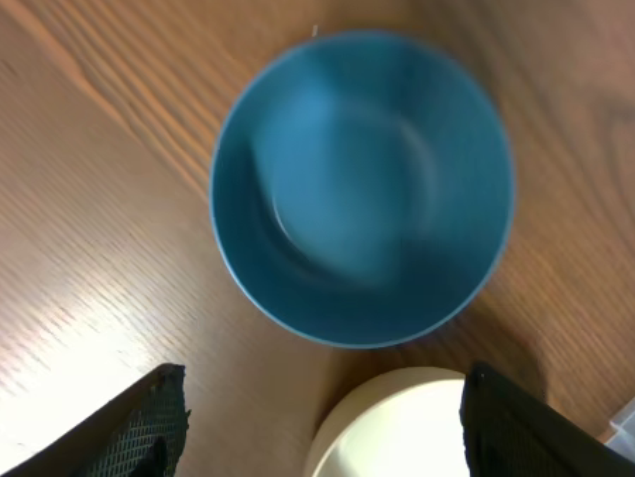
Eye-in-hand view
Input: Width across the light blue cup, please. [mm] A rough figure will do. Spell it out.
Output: One hundred sixty-eight millimetres
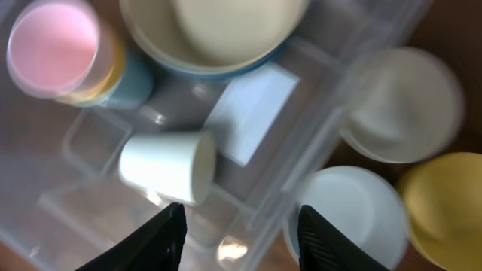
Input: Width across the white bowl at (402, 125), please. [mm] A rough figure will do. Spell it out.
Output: One hundred thirteen millimetres
